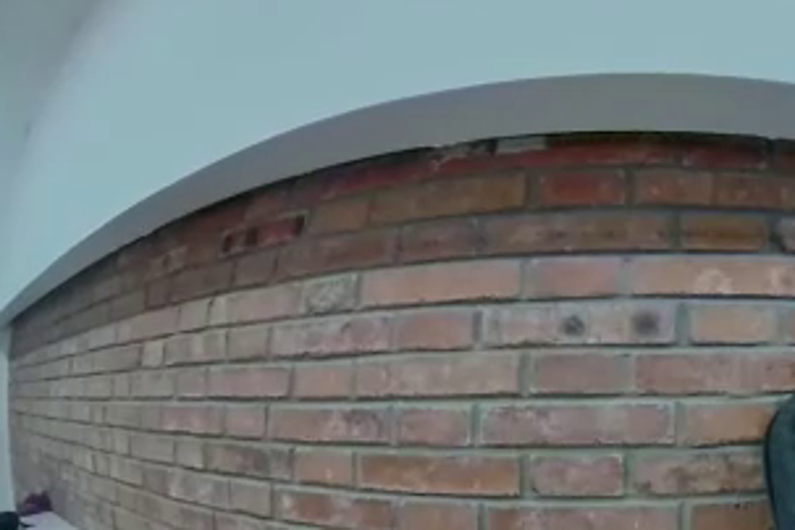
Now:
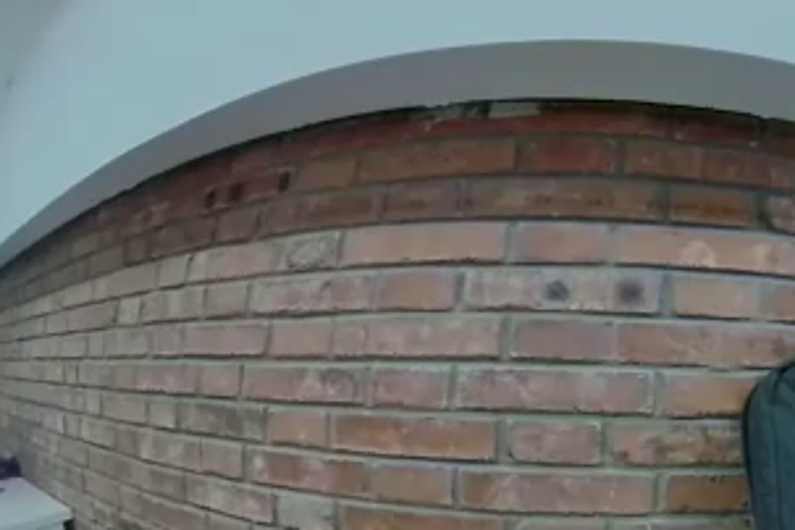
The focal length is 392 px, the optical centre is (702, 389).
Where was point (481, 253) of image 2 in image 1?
[497, 290]
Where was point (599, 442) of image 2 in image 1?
[622, 473]
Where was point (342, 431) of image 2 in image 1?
[368, 470]
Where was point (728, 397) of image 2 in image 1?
[749, 424]
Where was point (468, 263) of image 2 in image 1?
[484, 301]
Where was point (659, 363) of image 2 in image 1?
[679, 393]
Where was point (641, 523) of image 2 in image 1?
out of view
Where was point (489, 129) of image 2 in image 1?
[497, 166]
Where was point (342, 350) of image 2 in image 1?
[364, 390]
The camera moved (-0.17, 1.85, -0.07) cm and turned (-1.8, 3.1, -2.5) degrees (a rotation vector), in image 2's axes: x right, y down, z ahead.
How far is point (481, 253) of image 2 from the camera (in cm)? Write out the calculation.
In image 1: (497, 290)
Lens distortion: too large to triangulate
Depth ≈ 42.0 cm
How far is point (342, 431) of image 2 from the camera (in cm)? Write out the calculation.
In image 1: (368, 470)
Lens distortion: too large to triangulate
Depth ≈ 39.3 cm
